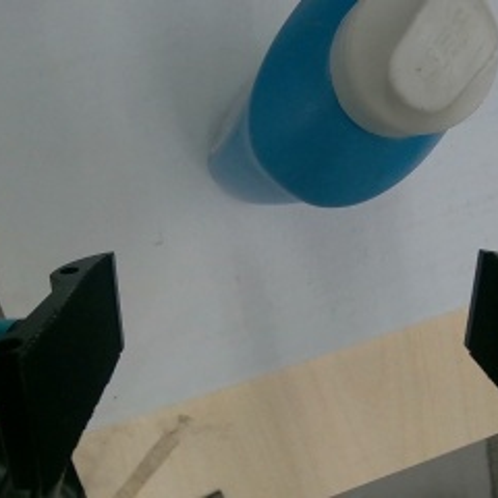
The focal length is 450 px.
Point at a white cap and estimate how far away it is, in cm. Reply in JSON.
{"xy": [413, 63], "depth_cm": 7.9}
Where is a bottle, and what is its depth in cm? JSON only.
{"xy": [380, 67], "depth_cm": 8.2}
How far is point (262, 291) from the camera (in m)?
0.289
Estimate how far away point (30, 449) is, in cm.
6.5
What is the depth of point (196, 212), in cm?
27.6
